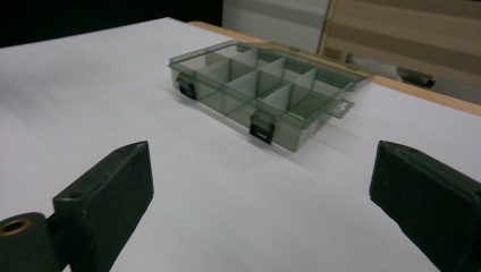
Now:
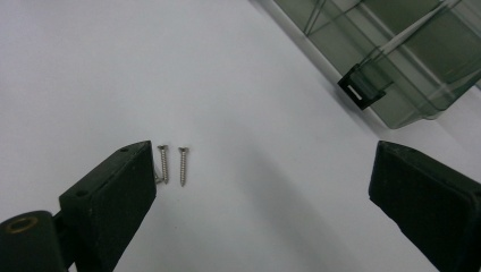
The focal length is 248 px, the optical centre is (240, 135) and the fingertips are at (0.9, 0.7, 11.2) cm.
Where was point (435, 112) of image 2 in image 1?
[307, 126]
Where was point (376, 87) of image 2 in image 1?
[266, 121]
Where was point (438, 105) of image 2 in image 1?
[307, 119]
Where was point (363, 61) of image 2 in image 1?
[255, 111]
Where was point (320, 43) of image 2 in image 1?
[235, 117]
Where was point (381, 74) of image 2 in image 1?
[267, 113]
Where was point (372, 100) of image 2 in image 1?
[270, 132]
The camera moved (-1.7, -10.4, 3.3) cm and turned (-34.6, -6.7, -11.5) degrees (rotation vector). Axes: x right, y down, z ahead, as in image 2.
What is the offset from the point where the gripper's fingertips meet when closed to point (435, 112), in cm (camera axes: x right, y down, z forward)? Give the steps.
In image 1: (307, 126)
Lens distortion: small
Without the rotation = (307, 126) rotated by (34.6, 6.7, 11.5) degrees = (378, -30)
Disparity in y = -30 - 112 = -142 px
Pixels from centre = -30 - 135 = -165 px
Depth = (focal length * move down - pixels from centre * move ahead) / disparity = (248 * (-10.4) - (-165) * 3.3) / (-142) = (-2579.2 - (-544.5)) / (-142) = -2034.7 / (-142) = 14.3 cm
Right of the camera ~ 11.4 cm
Down from the camera ~ -1.4 cm
From the fingertips = (right, down, depth) - fingertips = (11.4, -1.4, 14.3) - (0.9, 0.7, 11.2) = (10.5, -2.1, 3.1) cm
Between the fingers? no
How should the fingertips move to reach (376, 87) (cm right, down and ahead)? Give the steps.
In image 1: (266, 121)
Lens distortion: small
Without the rotation = (266, 121) rotated by (34.6, 6.7, 11.5) degrees = (328, -47)
Disparity in y = -47 - 87 = -134 px
Pixels from centre = -47 - 135 = -182 px
Depth = (focal length * move down - pixels from centre * move ahead) / disparity = (248 * (-10.4) - (-182) * 3.3) / (-134) = (-2579.2 - (-600.6)) / (-134) = -1978.6 / (-134) = 14.8 cm
Right of the camera = (x - centre x) * depth / focal length = (376 - 240) * 14.8 / 248 = 8.1 cm
Down from the camera = (y - centre y) * depth / focal length = (87 - 135) * 14.8 / 248 = -2.9 cm
From the fingertips = (right, down, depth) - fingertips = (8.1, -2.9, 14.8) - (0.9, 0.7, 11.2) = (7.2, -3.6, 3.6) cm
Between the fingers? no
